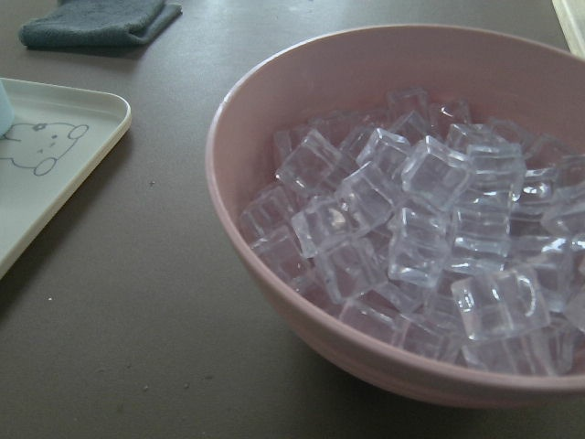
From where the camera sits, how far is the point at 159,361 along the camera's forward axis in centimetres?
20.8

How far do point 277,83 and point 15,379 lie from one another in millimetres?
193

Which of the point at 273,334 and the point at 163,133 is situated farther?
the point at 163,133

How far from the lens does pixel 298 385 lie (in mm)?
200

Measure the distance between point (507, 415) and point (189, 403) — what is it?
0.472ft

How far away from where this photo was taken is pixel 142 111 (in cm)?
34.7

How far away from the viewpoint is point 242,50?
414mm

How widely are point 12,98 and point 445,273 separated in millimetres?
369

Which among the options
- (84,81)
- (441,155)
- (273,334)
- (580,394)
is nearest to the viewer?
(580,394)

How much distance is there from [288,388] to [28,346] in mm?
133

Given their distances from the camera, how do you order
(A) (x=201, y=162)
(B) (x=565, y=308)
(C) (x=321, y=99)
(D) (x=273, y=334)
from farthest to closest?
(A) (x=201, y=162) → (C) (x=321, y=99) → (D) (x=273, y=334) → (B) (x=565, y=308)

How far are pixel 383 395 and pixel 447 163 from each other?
11.1cm

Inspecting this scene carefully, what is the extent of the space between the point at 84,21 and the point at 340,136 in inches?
13.58

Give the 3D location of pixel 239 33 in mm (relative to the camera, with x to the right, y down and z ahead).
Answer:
(-55, -194, 437)

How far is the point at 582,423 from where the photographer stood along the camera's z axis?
0.187 metres

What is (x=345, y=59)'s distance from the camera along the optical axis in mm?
237

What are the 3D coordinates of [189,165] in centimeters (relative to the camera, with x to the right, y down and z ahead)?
(-7.4, -4.1, 30.4)

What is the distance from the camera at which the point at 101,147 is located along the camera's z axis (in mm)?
301

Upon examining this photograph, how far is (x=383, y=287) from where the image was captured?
0.171 m

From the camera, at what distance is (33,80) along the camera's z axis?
37.9cm

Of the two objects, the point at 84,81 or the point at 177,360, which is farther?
the point at 84,81

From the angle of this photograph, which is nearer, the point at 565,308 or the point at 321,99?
the point at 565,308

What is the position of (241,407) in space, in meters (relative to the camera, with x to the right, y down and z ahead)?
(-0.023, 0.085, 0.194)
